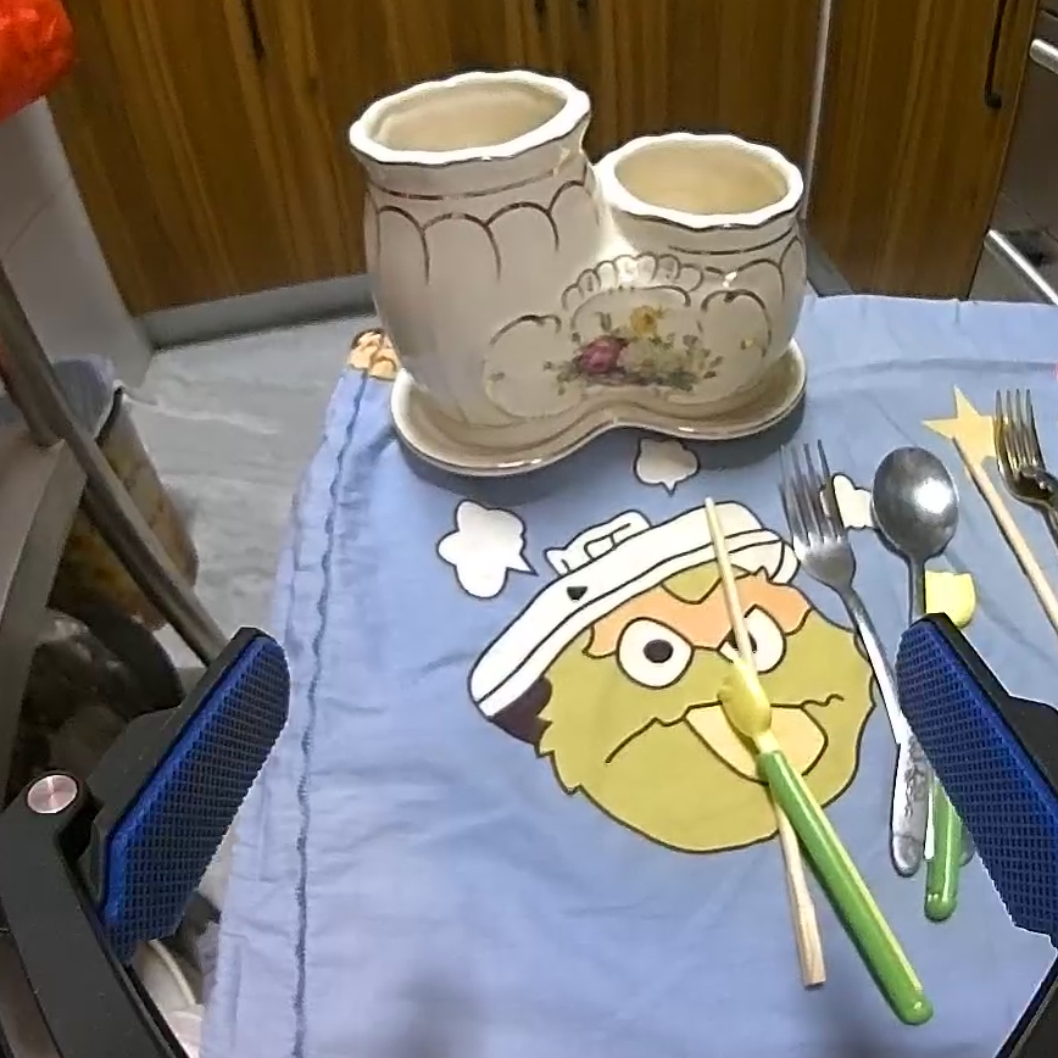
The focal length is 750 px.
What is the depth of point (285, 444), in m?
1.07
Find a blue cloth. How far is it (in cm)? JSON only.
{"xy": [460, 956], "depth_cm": 18.4}
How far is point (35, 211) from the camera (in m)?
0.85
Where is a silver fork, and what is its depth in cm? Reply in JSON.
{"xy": [819, 538], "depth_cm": 30.0}
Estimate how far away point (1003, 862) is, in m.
0.07
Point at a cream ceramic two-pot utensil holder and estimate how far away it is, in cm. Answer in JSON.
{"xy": [555, 300], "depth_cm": 25.9}
